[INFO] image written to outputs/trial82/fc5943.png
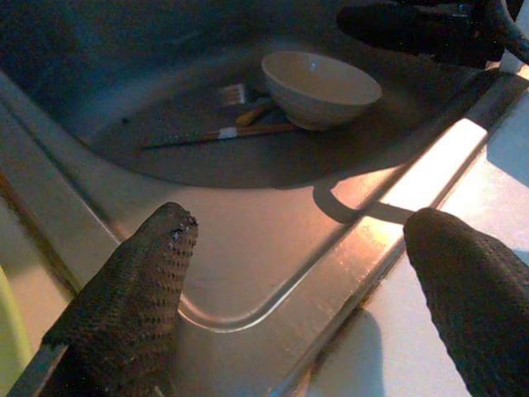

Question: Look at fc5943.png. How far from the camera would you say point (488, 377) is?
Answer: Roughly 64 mm from the viewpoint.

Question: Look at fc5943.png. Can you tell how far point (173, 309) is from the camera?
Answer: Depth: 83 mm.

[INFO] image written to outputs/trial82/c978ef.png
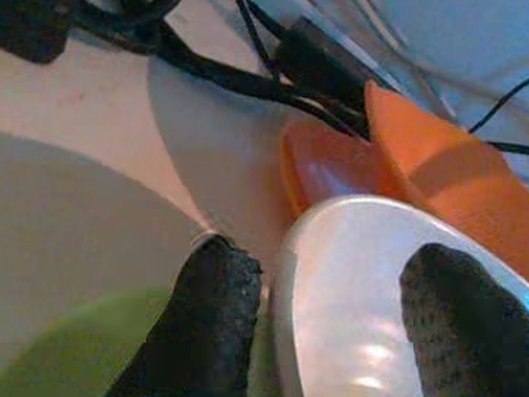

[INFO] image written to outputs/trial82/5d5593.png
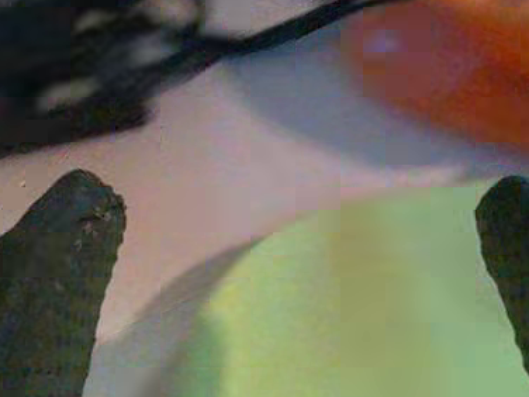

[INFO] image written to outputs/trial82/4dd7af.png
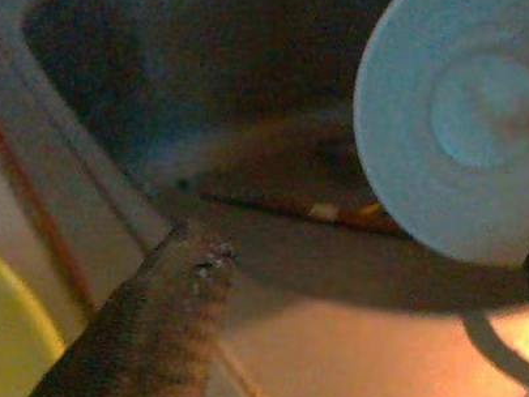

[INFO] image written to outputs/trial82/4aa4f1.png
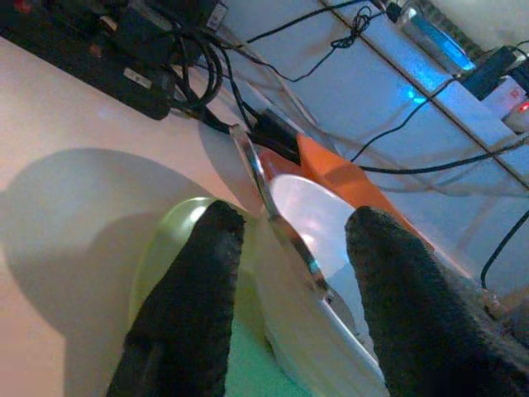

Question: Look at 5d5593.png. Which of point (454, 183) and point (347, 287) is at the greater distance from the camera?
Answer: Point (454, 183) is farther.

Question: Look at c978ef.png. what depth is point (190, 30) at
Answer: Looks like 350 mm.

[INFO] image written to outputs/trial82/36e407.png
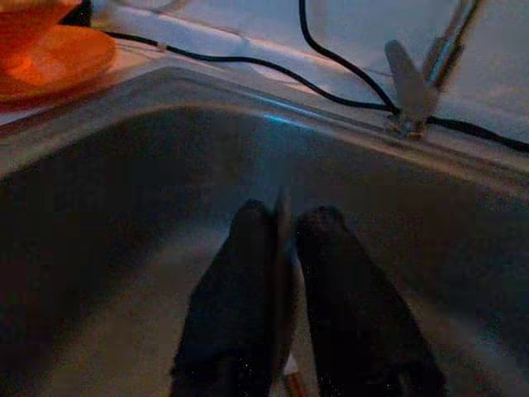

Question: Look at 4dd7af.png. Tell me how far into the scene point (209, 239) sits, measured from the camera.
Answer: 95 mm or so.

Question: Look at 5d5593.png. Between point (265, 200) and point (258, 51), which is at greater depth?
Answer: Point (258, 51), I'd say.

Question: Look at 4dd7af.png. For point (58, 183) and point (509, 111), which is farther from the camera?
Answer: Looks like point (509, 111).

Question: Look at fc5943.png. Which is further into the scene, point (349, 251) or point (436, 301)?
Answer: Looks like point (349, 251).

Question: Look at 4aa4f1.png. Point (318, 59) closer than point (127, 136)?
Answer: no

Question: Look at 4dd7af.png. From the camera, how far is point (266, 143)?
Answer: I'd say 502 mm.

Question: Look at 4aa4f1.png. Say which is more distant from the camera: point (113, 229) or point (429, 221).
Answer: Point (429, 221) is the farther one.

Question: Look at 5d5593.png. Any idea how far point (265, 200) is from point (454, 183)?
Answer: About 74 mm, straight-line.

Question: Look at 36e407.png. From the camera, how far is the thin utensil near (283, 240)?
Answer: Roughly 84 mm from the viewpoint.

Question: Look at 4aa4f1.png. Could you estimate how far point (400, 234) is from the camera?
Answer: Its depth is about 83 mm.

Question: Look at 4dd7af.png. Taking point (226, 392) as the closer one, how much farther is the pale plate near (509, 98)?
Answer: It's 135 mm farther away.

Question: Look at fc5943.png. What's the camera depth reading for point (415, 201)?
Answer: It's 148 mm away.

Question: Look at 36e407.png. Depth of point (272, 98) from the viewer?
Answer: The camera is 329 mm from point (272, 98).

